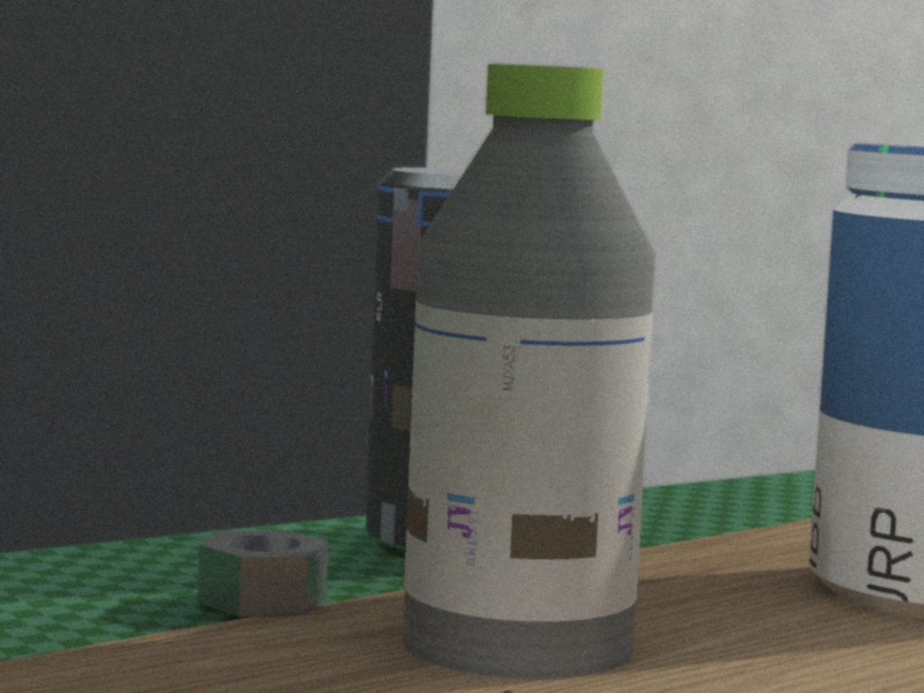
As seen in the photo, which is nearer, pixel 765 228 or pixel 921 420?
pixel 921 420

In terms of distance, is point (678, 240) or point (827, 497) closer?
point (827, 497)

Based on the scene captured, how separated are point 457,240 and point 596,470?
2.65 inches

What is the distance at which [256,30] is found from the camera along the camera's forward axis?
1001mm

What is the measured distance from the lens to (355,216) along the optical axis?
104.9 cm

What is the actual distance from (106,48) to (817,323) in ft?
8.208

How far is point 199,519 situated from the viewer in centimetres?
101.8

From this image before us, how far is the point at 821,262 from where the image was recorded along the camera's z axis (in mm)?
3321

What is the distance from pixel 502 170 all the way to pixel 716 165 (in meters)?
2.837

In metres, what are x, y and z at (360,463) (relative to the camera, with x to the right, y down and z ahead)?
(-0.055, 0.063, 1.071)

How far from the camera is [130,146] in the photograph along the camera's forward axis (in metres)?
0.969

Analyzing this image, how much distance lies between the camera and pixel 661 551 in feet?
2.119

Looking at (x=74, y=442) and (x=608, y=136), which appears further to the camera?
(x=608, y=136)

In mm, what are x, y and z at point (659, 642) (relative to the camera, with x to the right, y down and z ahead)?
(54, 80, 538)

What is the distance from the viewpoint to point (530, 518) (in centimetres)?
49.3

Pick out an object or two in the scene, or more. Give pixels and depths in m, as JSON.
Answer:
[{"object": "bottle", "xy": [530, 396], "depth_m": 0.489}]

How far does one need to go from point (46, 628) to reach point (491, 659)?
0.404ft

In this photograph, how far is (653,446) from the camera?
3.348 m
